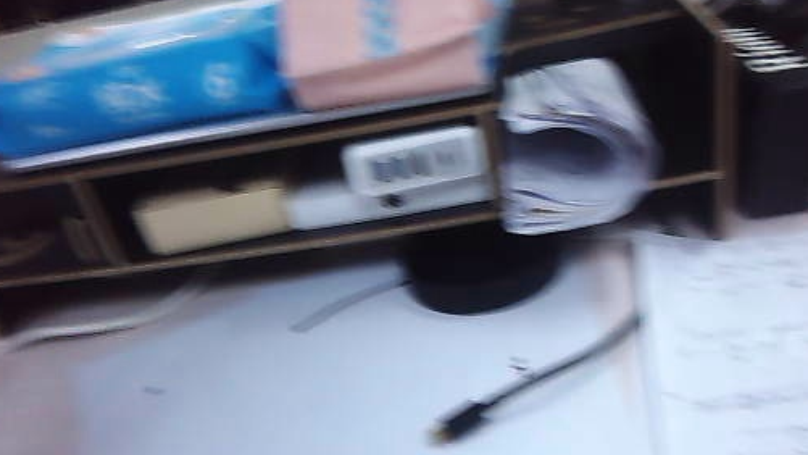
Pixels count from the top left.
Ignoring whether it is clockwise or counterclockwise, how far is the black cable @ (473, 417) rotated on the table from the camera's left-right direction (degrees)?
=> 29
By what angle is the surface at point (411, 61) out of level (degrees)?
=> 77
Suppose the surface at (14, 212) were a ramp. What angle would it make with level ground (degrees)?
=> 86
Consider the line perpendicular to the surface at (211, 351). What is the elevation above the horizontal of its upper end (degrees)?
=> 89
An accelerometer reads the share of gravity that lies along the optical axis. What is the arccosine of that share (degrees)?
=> 64
